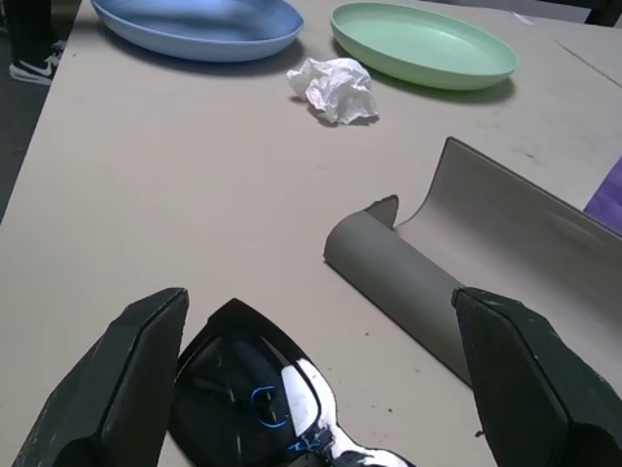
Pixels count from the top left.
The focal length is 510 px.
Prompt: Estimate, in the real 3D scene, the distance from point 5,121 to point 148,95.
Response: 1396 millimeters

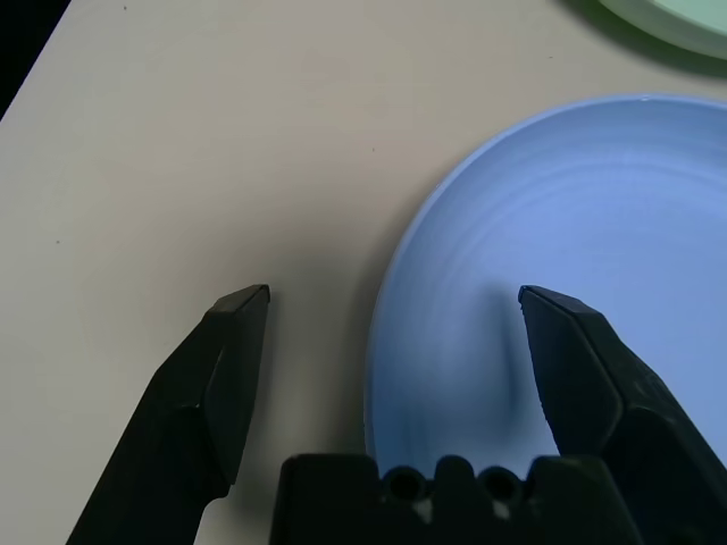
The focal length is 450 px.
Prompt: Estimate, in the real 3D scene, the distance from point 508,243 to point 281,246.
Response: 78 millimeters

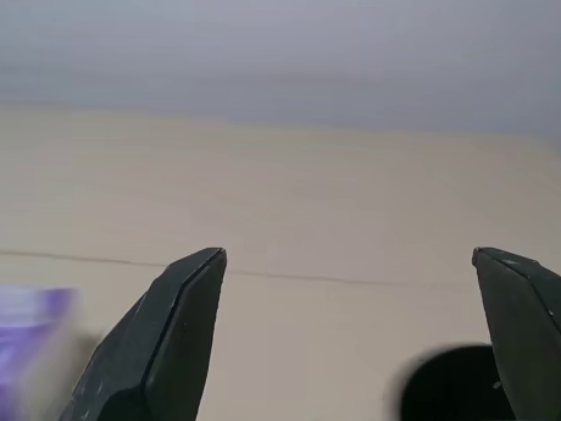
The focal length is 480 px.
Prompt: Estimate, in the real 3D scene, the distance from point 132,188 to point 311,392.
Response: 468 millimeters

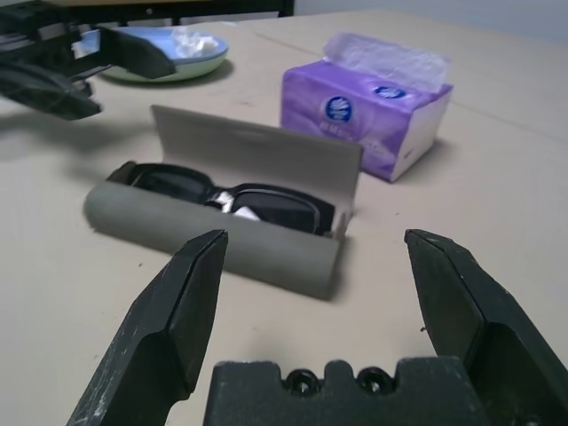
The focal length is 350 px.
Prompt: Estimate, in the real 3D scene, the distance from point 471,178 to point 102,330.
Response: 295 millimeters

